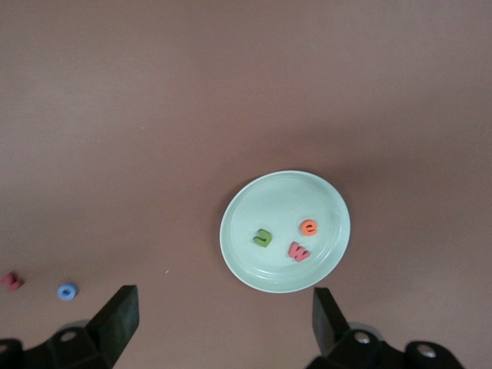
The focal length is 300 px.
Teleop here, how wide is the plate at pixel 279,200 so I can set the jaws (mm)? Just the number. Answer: 195
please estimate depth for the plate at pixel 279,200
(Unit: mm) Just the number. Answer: 447
